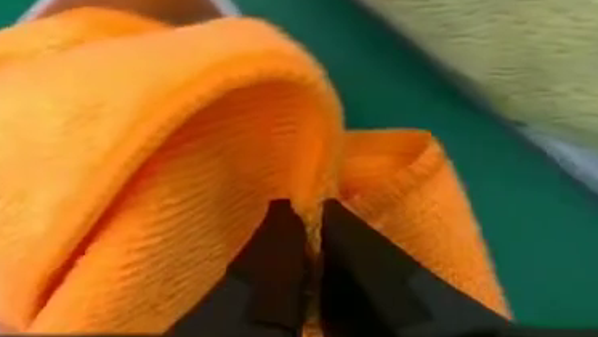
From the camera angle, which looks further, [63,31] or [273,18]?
[273,18]

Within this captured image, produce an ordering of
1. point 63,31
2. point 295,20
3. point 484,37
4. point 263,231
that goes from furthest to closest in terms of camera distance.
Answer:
point 295,20 > point 484,37 > point 63,31 > point 263,231

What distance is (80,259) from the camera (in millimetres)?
97

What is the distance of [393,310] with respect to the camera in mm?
65

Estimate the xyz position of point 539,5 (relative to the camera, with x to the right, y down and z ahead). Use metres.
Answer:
(0.059, -0.040, 0.132)

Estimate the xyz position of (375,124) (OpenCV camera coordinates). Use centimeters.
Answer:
(3.0, -1.7, 20.8)

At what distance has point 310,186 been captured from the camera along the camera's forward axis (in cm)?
10.9

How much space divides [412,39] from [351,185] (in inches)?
2.00

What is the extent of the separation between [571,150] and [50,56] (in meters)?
0.179

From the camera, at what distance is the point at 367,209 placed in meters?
0.112

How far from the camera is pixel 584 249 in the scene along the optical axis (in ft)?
0.688

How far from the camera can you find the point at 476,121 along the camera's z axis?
0.205 metres

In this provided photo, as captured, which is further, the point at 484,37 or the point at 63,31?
the point at 484,37

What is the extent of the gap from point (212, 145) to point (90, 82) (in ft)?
0.090

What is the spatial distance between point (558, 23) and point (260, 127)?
0.267 ft

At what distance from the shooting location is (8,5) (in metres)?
0.213

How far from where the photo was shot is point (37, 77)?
0.105 meters

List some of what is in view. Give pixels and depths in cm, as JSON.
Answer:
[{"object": "orange towel", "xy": [109, 130], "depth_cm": 9.5}]
